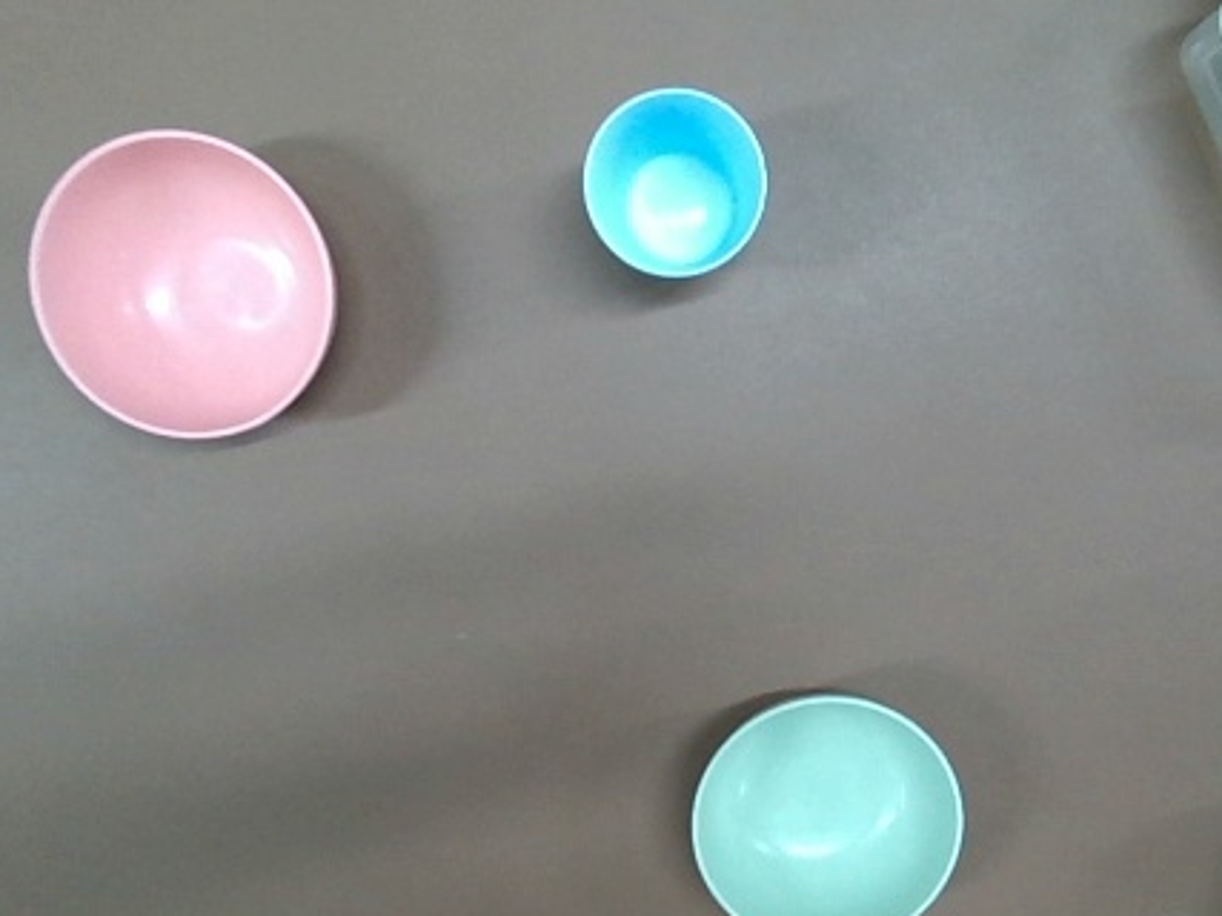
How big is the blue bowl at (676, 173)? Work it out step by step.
Actual span ≈ 8.1 cm
Edge pixels: (675, 90), (675, 276)
Span in the image = 276 − 90 = 186 px
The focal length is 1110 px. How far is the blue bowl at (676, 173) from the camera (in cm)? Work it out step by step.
Depth = focal length × actual span / span in the image = 1110 × 8.1 / 186 = 48.3 cm
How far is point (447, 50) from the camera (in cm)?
52.1
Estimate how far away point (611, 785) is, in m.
0.597
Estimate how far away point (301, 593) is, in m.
0.573
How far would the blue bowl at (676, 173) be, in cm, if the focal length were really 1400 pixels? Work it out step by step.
Depth = focal length × actual span / span in the image = 1400 × 8.1 / 186 = 61.0 cm
